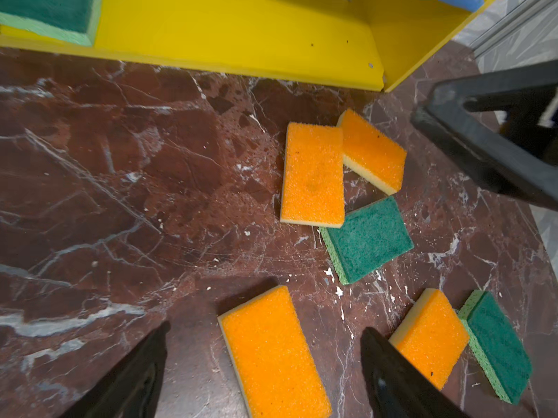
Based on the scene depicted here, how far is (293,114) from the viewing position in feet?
1.064

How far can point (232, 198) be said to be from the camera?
0.842ft

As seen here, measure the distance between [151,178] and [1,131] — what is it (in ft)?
0.398

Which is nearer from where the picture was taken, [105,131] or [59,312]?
[59,312]

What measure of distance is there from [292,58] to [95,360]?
1.258ft

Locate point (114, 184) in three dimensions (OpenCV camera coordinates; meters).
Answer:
(-0.154, -0.022, 0.210)

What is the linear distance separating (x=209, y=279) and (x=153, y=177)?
11.0 centimetres

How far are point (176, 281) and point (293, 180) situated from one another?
155mm

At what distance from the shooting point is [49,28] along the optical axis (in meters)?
0.197

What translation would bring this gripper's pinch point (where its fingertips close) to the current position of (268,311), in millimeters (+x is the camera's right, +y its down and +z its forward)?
(-4, 40, 128)

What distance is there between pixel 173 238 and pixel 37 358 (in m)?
0.122

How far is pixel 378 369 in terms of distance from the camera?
0.269 feet

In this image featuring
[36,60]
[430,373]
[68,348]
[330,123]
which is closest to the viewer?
[68,348]

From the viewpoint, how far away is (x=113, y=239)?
199 millimetres

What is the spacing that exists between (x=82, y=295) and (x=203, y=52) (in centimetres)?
26.5

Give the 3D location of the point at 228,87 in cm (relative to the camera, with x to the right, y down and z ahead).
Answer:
(-6.4, -14.2, 29.0)

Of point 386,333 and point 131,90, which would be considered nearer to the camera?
point 131,90

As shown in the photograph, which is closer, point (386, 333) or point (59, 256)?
point (59, 256)

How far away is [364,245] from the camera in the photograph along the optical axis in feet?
0.958

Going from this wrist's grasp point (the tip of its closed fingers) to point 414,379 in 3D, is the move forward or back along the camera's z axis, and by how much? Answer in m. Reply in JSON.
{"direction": "back", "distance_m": 0.025}

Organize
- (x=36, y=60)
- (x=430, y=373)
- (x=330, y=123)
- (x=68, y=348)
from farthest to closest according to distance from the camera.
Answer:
(x=330, y=123), (x=430, y=373), (x=36, y=60), (x=68, y=348)

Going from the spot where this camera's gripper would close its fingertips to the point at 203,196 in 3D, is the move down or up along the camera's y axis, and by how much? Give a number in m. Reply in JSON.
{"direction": "up", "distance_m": 0.063}

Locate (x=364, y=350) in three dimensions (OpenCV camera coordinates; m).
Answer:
(0.033, 0.052, 0.094)

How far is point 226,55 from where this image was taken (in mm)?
286

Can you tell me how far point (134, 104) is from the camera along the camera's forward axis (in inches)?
9.24

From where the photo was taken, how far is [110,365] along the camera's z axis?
0.178 meters

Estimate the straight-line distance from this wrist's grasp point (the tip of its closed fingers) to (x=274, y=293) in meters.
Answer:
0.139
